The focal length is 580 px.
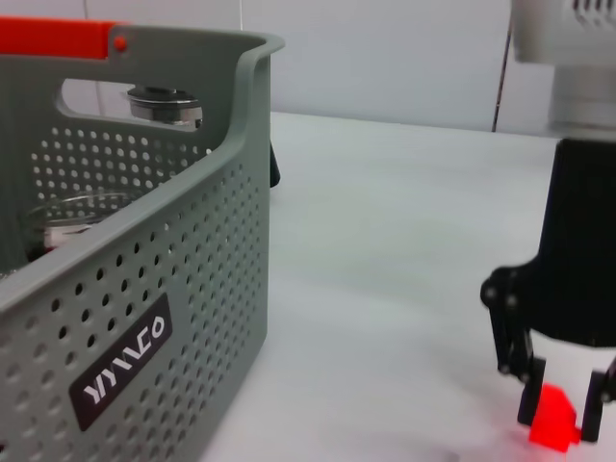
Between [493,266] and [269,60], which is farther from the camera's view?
[493,266]

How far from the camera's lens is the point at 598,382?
273 millimetres

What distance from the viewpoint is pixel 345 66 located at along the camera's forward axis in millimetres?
836

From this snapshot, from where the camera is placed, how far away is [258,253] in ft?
1.101

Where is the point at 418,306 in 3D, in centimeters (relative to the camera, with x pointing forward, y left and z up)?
(42.3, -8.4, -5.2)

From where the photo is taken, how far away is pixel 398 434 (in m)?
0.317

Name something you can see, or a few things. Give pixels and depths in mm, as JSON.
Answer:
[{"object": "red block", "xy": [553, 428], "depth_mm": 279}]

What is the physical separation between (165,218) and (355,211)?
1.171 ft

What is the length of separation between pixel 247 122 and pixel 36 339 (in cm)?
13.8

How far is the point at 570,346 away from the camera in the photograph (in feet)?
1.258

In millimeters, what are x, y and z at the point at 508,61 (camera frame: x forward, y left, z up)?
(756, -264, 222)

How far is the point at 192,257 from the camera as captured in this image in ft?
0.832

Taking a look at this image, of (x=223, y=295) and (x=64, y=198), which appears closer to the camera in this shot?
(x=223, y=295)

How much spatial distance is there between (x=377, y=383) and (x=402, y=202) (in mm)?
269

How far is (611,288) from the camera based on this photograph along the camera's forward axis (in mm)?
228

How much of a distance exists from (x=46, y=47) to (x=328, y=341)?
266 mm

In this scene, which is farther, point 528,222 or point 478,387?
point 528,222

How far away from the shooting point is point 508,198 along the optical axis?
59.2cm
